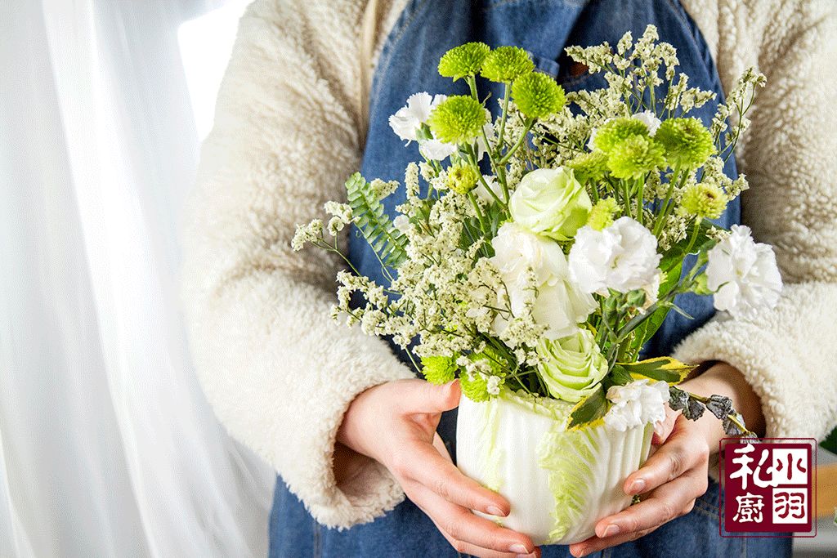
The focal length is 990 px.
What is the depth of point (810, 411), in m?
0.98
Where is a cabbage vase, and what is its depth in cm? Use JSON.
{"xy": [547, 464], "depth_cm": 73.3}
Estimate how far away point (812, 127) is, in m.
1.01
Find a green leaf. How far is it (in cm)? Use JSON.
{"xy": [375, 221], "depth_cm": 73.6}
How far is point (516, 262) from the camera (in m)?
0.65
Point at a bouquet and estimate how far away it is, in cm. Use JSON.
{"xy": [557, 265], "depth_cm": 64.9}
